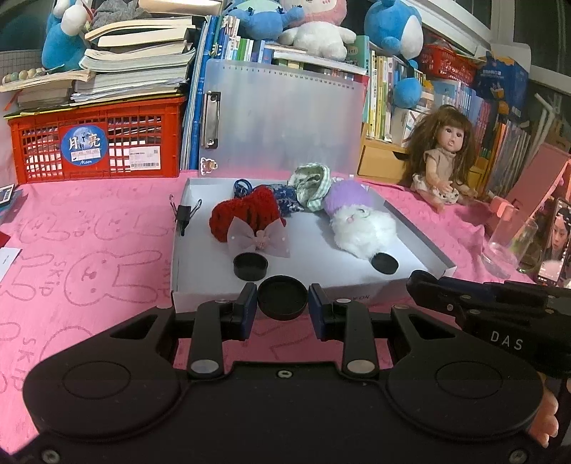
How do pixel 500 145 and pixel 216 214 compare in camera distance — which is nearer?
pixel 216 214

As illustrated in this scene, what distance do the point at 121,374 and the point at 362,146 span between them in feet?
1.940

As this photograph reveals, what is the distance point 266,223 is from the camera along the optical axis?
304 mm

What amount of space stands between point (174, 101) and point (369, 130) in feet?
1.504

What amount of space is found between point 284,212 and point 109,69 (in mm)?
376

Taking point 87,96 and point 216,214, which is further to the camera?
point 87,96

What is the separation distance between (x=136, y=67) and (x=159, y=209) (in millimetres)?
244

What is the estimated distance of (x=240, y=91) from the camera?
421 millimetres

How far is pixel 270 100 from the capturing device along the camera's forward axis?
447 mm

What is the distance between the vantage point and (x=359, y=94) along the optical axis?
19.18 inches

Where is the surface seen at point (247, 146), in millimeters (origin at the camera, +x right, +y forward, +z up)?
(-66, 467, 143)

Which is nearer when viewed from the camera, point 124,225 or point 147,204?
point 124,225

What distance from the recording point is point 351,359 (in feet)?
0.206

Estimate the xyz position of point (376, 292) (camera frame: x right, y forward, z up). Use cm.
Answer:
(8.6, 23.3, -6.3)

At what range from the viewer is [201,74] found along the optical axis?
1.290ft

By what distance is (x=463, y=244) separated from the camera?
40.0 centimetres

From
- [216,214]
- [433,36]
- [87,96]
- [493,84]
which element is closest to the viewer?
[216,214]

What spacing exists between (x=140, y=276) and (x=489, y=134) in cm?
97.8

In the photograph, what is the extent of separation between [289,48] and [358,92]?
0.542 ft

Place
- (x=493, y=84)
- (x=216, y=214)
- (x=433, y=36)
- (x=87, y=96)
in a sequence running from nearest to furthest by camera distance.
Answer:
1. (x=216, y=214)
2. (x=87, y=96)
3. (x=433, y=36)
4. (x=493, y=84)

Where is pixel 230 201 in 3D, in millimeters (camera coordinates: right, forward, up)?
(-59, 291, 26)

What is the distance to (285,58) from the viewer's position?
44.2cm

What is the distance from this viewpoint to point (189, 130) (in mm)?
445
